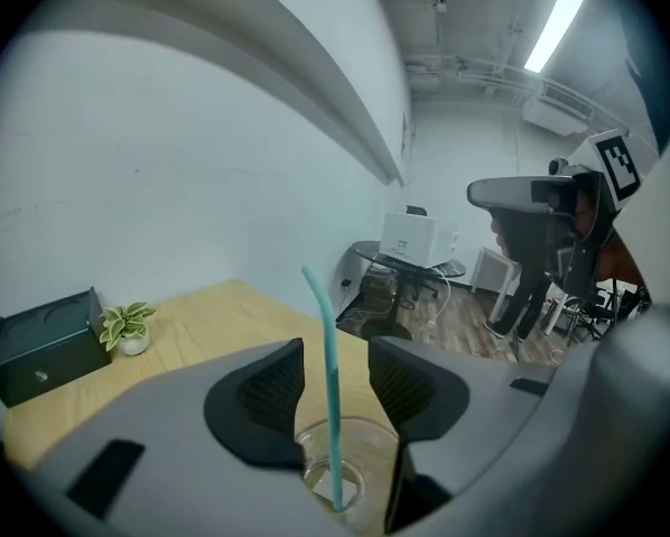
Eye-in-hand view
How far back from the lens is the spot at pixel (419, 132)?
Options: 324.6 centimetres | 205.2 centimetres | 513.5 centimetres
205.2 centimetres
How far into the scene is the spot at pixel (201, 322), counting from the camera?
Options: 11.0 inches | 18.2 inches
11.0 inches
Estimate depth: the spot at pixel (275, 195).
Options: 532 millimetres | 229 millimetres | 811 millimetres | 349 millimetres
532 millimetres
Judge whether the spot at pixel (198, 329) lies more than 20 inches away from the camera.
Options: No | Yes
No
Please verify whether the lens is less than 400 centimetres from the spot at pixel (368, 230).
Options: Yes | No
Yes
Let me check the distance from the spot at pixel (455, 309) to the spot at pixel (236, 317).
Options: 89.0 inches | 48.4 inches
89.0 inches
